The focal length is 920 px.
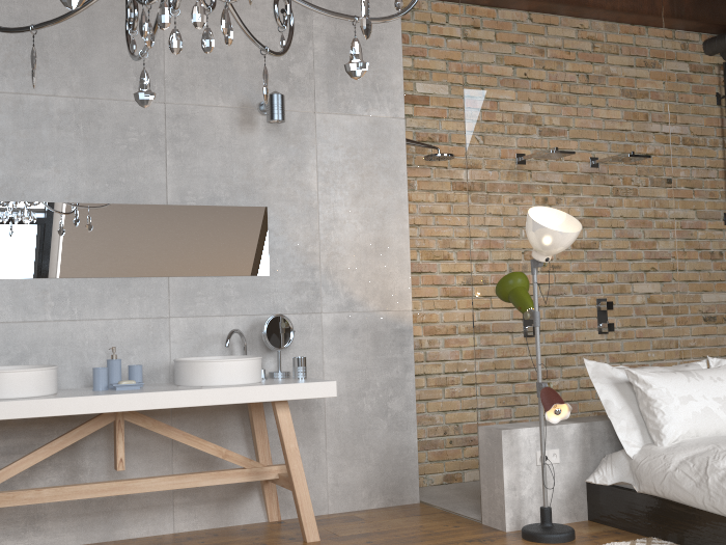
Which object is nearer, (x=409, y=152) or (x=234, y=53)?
(x=234, y=53)

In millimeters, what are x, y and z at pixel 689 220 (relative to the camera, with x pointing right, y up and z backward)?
(1911, 306, -5519)

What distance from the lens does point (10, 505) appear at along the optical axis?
4.08 m

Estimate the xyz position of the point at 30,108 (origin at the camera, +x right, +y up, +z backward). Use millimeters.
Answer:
(-1656, 816, -4483)

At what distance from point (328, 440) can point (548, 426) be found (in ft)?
3.92

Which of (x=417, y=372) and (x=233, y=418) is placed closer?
(x=233, y=418)

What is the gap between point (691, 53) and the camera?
561 centimetres

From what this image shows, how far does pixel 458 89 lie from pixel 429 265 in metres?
1.19

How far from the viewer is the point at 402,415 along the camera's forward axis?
17.4 ft

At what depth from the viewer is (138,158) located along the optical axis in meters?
4.71

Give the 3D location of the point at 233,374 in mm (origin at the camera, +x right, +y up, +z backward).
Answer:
(-619, -487, -4387)

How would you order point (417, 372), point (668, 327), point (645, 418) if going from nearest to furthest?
point (645, 418) < point (668, 327) < point (417, 372)

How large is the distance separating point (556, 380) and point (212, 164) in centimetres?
218

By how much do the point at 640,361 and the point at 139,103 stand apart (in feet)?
11.3

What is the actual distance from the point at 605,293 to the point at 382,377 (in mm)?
1328

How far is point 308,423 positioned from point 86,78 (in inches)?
85.6

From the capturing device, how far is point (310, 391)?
14.6ft

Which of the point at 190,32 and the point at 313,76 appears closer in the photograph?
the point at 190,32

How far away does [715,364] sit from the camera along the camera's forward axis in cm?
525

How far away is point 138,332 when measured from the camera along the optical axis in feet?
15.3

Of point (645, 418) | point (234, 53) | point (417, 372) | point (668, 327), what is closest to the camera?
point (645, 418)

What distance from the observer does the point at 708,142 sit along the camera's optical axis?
221 inches

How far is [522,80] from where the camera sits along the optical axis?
16.5 ft
